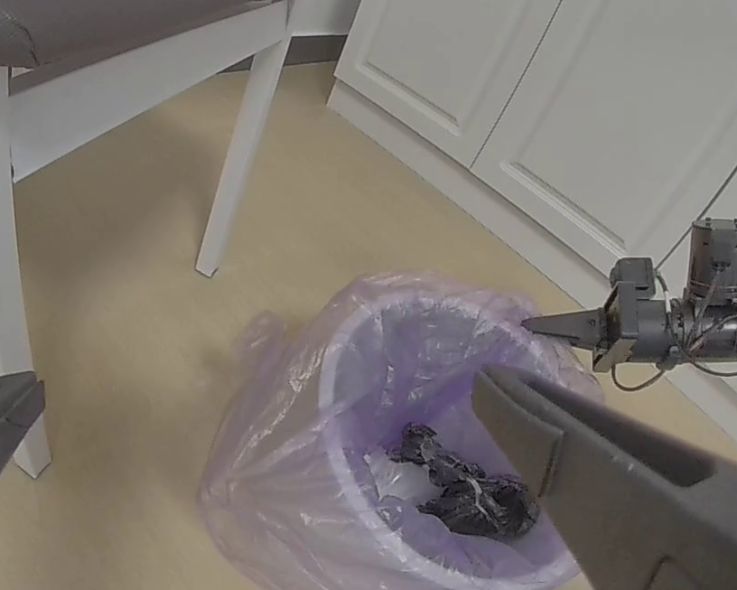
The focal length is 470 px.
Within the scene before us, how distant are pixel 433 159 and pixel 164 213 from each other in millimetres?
595

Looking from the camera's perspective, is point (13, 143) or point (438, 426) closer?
point (13, 143)

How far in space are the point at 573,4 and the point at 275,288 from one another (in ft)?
2.25

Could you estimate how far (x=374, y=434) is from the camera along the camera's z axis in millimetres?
433

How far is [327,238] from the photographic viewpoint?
0.78 meters

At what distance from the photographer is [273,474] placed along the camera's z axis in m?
0.27

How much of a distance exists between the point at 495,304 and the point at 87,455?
0.40m

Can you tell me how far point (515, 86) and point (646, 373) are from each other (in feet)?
2.00

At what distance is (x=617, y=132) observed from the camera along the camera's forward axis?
0.77 meters

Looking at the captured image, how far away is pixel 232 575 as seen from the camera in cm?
41.8

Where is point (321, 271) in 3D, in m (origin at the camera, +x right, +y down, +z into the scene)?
(-0.071, -0.034, 0.722)

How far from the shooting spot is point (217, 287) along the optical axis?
616mm

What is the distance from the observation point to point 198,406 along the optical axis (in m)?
0.50

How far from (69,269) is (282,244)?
12.58 inches

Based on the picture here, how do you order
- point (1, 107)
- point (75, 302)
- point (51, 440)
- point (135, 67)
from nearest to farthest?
point (1, 107)
point (135, 67)
point (51, 440)
point (75, 302)

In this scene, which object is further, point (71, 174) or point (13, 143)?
point (71, 174)

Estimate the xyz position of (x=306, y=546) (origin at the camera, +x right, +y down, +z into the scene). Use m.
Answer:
(-0.028, 0.143, 0.262)

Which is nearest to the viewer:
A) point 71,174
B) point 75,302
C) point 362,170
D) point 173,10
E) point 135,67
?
point 173,10

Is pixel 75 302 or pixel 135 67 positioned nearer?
pixel 135 67

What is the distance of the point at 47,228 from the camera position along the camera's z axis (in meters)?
0.53

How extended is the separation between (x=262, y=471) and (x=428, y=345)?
18.6 centimetres

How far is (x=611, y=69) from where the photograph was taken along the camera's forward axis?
72.1cm

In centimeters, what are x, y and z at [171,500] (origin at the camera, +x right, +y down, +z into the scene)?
(-17.7, 20.8, 43.1)
